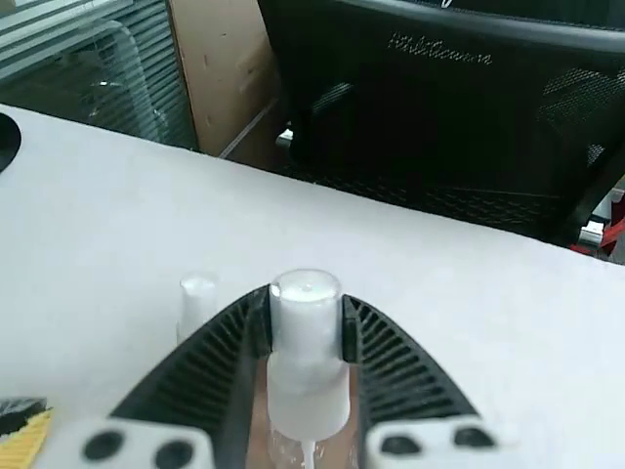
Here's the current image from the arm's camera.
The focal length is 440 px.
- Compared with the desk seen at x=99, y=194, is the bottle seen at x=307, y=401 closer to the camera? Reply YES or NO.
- YES
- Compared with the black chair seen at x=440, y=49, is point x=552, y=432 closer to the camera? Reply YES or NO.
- YES
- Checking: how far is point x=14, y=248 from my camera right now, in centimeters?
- Approximately 40.2 cm.
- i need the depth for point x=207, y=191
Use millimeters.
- It's about 470 mm away.
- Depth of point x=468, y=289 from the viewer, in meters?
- It's 0.392 m away.
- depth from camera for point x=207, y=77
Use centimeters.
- The camera is 119.8 cm from point x=207, y=77.
